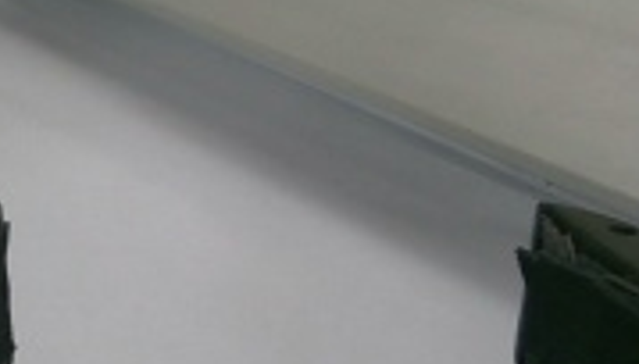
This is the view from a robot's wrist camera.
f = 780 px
What's the depth of the point at (408, 151) in this frame?
around 11.9 in

What's the depth of the point at (133, 283) in this frame?
around 11.0 in

What's the depth of the point at (615, 351) in this frame?
around 3.4 in

